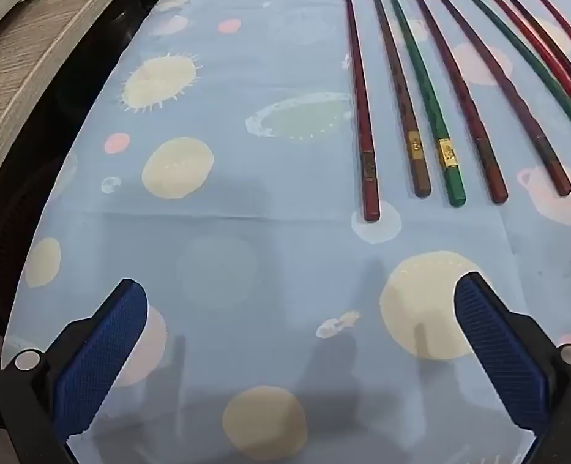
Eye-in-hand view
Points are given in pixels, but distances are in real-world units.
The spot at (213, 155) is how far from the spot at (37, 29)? It's about 0.210 m.
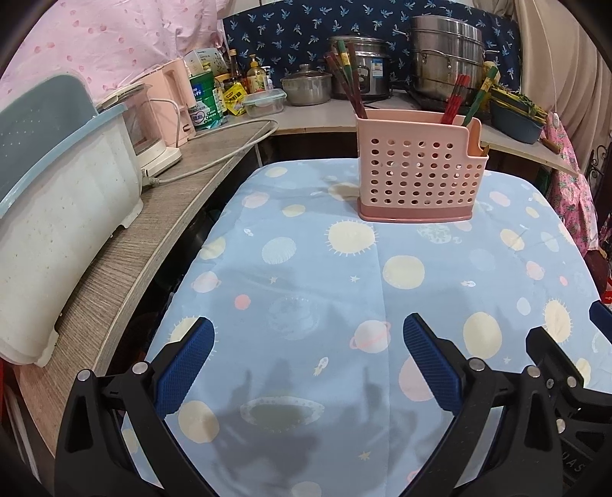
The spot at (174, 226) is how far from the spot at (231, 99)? It's about 0.762 m.
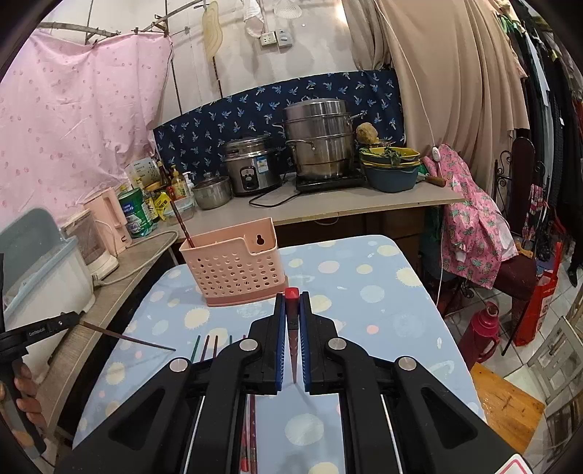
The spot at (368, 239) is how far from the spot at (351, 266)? It's about 0.125 m.
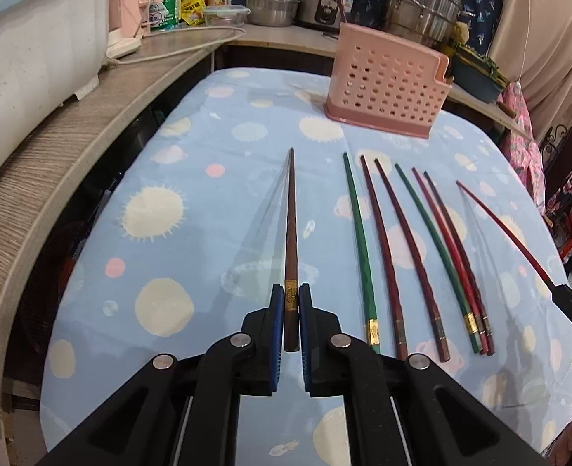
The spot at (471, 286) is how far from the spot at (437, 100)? It's about 0.285 m.
